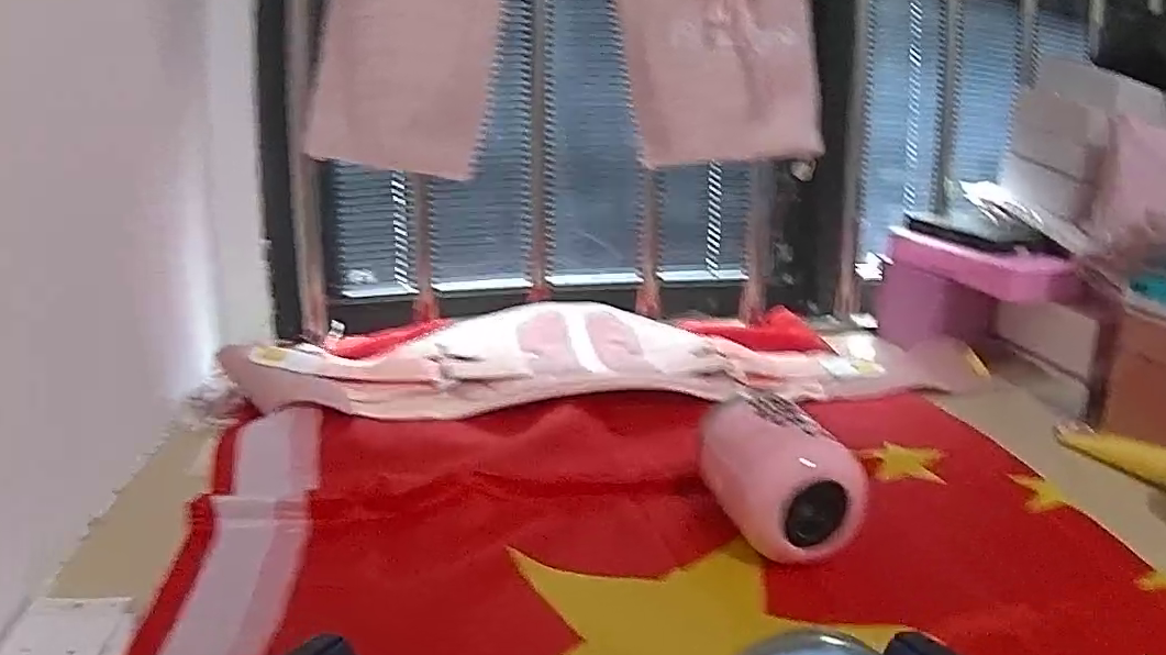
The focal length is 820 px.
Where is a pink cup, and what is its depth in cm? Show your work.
Pixel: (776, 470)
Endpoints: (734, 522), (825, 431)
Apparent size = sqrt((825 - 734)^2 + (522 - 431)^2) = 129 px
Physical size: about 7.8 cm
Distance from the camera = focal length * physical size / apparent size = 820 * 7.8 / 129 = 49.6 cm
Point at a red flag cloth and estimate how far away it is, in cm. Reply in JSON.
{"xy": [537, 585], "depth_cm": 47.7}
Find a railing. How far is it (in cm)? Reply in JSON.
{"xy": [299, 9], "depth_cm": 75.9}
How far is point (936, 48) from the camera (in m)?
0.979
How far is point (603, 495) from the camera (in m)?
0.579
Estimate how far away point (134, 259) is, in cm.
65.0
